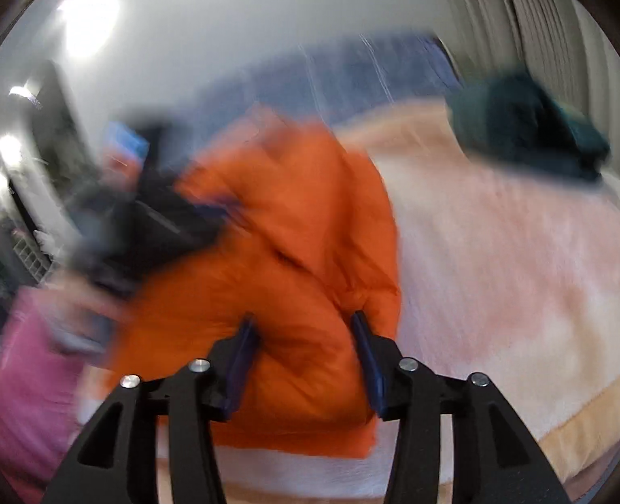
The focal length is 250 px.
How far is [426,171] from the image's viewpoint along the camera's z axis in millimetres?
301

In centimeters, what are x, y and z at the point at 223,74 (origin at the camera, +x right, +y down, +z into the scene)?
(-45.3, -94.0, 101.4)

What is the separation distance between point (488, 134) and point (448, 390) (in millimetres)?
298

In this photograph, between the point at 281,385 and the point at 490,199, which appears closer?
the point at 281,385

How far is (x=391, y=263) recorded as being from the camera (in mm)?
136

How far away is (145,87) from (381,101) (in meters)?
1.40

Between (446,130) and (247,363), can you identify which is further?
(446,130)

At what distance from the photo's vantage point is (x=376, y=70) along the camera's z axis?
85.3 cm

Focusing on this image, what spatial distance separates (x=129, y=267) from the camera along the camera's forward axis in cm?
11.5

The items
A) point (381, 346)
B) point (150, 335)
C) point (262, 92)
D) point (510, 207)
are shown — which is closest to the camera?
point (381, 346)

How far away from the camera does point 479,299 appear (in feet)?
0.49

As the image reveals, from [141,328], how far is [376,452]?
0.16 meters

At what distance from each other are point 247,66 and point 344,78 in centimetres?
51.8

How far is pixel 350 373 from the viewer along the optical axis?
91 mm

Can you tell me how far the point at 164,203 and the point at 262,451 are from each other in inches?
6.69

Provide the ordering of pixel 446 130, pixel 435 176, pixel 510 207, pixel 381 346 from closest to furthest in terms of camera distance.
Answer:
pixel 381 346 < pixel 510 207 < pixel 435 176 < pixel 446 130

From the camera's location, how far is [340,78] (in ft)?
2.94

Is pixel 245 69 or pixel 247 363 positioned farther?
pixel 245 69

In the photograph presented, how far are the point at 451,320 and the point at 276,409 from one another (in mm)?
132

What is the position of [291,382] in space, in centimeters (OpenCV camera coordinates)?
(-0.8, 5.5, 9.4)

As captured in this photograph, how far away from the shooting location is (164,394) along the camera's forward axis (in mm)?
62

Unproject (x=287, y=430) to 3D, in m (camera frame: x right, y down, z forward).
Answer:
(-0.010, 0.078, 0.089)

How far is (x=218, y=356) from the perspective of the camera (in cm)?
8.3
